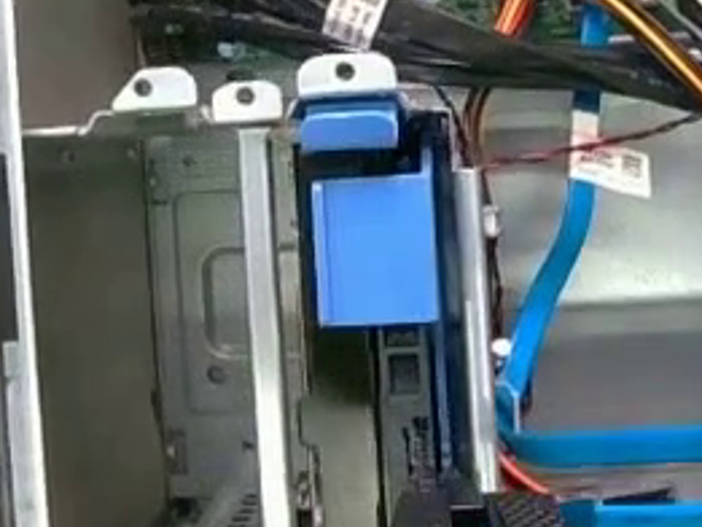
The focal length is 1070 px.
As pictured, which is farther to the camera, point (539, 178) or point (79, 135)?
point (539, 178)

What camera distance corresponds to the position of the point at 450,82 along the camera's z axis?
26.9cm

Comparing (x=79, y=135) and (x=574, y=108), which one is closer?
(x=79, y=135)

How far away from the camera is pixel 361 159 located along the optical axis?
19.2 cm

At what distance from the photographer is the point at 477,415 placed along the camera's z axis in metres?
0.20

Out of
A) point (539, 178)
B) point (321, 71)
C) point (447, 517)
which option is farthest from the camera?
point (539, 178)

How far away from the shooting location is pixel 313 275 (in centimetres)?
19.4

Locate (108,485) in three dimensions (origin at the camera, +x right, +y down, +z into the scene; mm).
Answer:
(-62, 56, 287)

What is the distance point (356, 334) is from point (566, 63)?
10.4 centimetres

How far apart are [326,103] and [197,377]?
0.18m

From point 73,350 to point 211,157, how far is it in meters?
0.10

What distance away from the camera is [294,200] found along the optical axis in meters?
0.20

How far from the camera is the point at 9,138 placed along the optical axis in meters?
0.18

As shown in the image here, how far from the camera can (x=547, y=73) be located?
263 mm

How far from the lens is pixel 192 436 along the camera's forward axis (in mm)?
359

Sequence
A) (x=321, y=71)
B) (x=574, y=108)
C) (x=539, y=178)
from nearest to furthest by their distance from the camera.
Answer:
1. (x=321, y=71)
2. (x=574, y=108)
3. (x=539, y=178)

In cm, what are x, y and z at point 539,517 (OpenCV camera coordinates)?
(2.7, 3.6, 15.5)

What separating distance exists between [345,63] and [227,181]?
16.6 centimetres

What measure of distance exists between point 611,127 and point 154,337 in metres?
0.16

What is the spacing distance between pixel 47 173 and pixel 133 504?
0.10 metres

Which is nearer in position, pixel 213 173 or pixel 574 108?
pixel 574 108

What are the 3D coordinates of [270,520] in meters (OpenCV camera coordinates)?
(-0.014, 0.046, 0.202)

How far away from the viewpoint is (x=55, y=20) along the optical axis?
249mm
